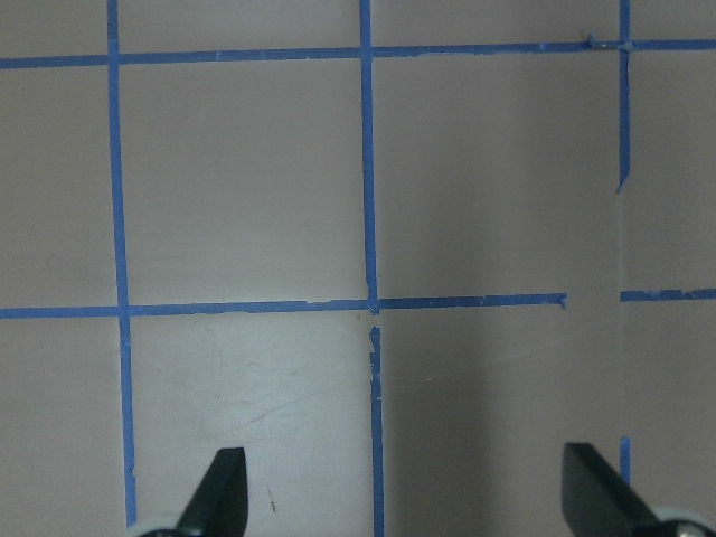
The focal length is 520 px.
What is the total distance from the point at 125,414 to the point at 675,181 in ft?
1.873

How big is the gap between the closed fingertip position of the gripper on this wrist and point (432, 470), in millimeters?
372

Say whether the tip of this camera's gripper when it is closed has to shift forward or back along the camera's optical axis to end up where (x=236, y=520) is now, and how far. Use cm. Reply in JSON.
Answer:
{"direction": "back", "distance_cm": 2.6}

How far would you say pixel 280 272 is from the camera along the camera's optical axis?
49.6 cm

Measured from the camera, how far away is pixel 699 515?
503 mm

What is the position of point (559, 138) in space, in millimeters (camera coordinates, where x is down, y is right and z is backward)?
(-125, 188, -492)

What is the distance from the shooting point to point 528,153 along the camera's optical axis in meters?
0.492

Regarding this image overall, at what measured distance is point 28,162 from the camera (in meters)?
0.492

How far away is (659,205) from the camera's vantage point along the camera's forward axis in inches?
19.41

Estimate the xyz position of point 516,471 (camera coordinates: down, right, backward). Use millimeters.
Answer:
(195, 150, -502)

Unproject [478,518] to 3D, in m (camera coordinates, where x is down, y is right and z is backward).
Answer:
(0.241, 0.114, -0.504)

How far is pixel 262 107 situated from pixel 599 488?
448mm

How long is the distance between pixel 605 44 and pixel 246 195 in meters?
0.368

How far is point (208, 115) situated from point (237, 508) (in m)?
0.427

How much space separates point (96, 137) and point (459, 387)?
0.420 m

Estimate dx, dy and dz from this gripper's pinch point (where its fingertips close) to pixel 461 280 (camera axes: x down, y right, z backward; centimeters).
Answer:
(-4.8, 8.4, -33.6)

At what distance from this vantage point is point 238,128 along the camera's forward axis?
0.492 m

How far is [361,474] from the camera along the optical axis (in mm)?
502

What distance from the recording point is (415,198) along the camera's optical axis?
0.494m

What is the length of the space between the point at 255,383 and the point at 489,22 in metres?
0.408

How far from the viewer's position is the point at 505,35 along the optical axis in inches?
19.23

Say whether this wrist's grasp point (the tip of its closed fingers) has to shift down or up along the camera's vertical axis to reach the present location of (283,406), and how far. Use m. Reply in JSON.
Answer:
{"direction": "down", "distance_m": 0.074}
